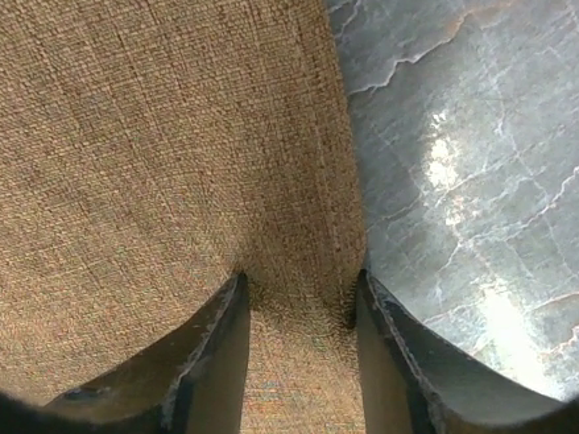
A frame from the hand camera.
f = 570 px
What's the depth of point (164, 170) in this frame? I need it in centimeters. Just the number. 13.4
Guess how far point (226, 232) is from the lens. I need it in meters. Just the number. 0.141
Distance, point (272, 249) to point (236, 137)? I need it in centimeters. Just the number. 3.1
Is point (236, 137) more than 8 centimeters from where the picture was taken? yes
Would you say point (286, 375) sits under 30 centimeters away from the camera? yes
